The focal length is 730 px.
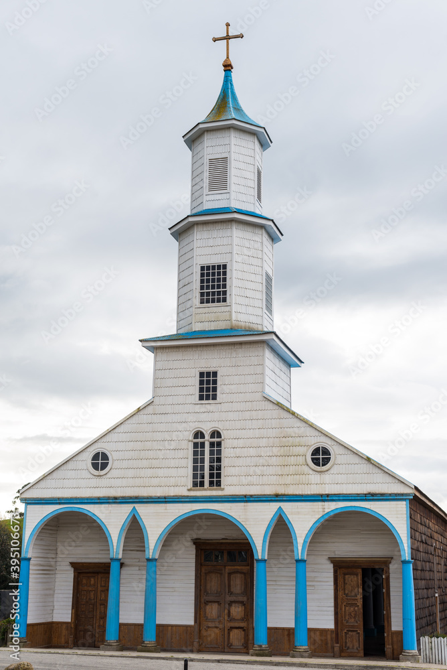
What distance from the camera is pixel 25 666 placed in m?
14.8

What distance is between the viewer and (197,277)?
25656 millimetres

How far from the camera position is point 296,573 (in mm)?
21359

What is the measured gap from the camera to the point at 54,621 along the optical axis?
24500 mm

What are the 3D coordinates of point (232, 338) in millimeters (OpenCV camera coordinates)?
(293, 119, 23750)

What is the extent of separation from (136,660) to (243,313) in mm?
11289

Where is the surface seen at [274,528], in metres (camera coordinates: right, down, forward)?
(1.60, 6.12, 23.22)

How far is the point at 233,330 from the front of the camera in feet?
79.8

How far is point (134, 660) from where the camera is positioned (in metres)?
20.3

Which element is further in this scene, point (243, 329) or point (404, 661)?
point (243, 329)

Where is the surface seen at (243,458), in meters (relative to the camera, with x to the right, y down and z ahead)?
(0.61, 3.81, 22.64)

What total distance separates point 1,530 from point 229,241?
71.0 ft

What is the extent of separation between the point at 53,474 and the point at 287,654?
9260mm

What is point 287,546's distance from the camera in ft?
75.5

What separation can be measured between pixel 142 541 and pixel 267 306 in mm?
9091

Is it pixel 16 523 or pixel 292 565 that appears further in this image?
pixel 16 523

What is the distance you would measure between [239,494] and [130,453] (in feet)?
12.8

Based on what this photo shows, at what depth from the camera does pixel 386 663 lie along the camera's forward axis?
19.7 metres

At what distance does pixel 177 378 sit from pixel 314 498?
19.6 feet

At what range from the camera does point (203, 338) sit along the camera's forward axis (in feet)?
78.2

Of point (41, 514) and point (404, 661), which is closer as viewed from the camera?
point (404, 661)
